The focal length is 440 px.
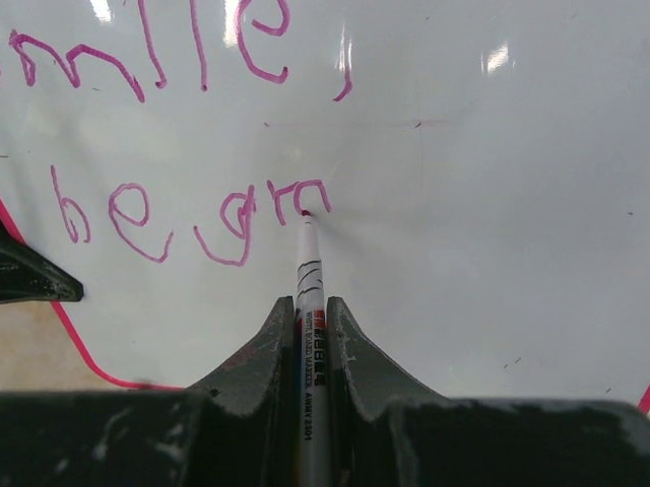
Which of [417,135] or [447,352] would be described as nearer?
[417,135]

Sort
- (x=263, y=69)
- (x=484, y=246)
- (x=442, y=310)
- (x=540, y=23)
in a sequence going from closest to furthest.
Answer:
1. (x=540, y=23)
2. (x=263, y=69)
3. (x=484, y=246)
4. (x=442, y=310)

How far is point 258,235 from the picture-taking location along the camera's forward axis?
215mm

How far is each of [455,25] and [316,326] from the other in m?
0.110

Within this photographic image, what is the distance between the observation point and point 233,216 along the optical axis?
0.692 feet

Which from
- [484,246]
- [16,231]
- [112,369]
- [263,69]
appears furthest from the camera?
[112,369]

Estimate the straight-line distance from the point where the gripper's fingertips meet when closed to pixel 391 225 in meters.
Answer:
0.066

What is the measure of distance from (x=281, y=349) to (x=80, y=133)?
16.4 centimetres

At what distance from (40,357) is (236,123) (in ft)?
0.967

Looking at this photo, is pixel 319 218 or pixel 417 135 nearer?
pixel 417 135

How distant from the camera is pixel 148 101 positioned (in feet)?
0.604

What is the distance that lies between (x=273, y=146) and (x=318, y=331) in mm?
97

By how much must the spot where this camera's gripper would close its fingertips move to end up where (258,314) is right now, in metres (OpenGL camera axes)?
(-0.034, -0.018, -0.098)

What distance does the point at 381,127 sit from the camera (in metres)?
0.173

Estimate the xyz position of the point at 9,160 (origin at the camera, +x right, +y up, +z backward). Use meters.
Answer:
(-0.155, 0.041, -0.215)

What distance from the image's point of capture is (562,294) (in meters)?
0.203

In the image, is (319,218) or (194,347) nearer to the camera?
(319,218)

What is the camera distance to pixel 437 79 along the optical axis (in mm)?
159

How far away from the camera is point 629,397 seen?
23.5 centimetres

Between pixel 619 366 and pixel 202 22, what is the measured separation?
253mm

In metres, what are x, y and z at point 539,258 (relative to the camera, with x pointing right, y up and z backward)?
(0.096, -0.007, -0.194)

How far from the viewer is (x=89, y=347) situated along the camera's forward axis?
0.968 feet

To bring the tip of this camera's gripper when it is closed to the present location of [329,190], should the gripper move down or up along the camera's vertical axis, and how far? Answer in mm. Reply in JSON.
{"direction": "up", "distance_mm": 45}

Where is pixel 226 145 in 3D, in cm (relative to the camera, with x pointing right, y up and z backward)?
(-4.2, 4.2, -18.9)

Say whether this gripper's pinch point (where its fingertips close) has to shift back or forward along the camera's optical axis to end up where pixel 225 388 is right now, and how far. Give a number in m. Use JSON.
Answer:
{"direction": "back", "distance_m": 0.077}

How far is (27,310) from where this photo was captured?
0.362 meters

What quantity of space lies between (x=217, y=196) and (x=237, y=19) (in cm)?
7.8
